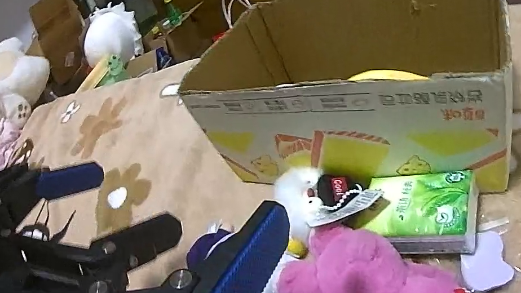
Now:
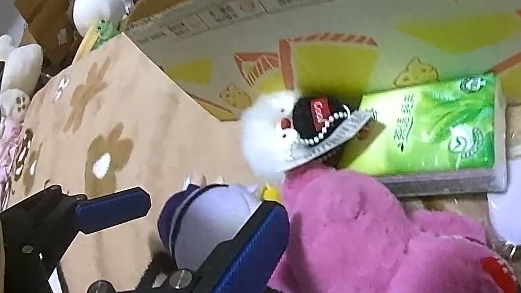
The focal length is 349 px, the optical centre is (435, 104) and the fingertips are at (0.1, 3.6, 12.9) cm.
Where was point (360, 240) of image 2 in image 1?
[373, 273]
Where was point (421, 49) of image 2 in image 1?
[420, 150]
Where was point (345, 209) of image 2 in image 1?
[366, 253]
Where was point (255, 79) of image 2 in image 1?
[288, 155]
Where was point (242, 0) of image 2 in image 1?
[295, 99]
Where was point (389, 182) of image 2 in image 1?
[391, 241]
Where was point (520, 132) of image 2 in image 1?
[488, 213]
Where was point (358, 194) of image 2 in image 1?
[374, 244]
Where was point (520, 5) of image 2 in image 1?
[490, 126]
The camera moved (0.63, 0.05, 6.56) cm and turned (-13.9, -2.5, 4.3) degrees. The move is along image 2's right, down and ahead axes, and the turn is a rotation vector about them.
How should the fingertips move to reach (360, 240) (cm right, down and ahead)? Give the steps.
Same point in image 1: (373, 273)
Lens distortion: too large to triangulate
Depth: about 10.9 cm
Right of the camera: about -2.5 cm
Down from the camera: about 4.6 cm
From the fingertips = (right, down, depth) - fingertips = (-2.5, 4.6, 10.9) - (0.1, 3.6, 12.9) = (-2.6, 1.0, -2.0) cm
Is that point where the fingertips would close? maybe
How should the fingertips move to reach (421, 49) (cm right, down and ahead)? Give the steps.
Same point in image 1: (420, 150)
Lens distortion: too large to triangulate
Depth: about 15.5 cm
Right of the camera = (x - centre x) * depth / focal length = (421 - 435) * 15.5 / 349 = -0.6 cm
Down from the camera = (y - centre y) * depth / focal length = (49 - 104) * 15.5 / 349 = -2.4 cm
From the fingertips = (right, down, depth) - fingertips = (-0.6, -2.4, 15.5) - (0.1, 3.6, 12.9) = (-0.7, -6.0, 2.6) cm
Is that point where the fingertips would close? no
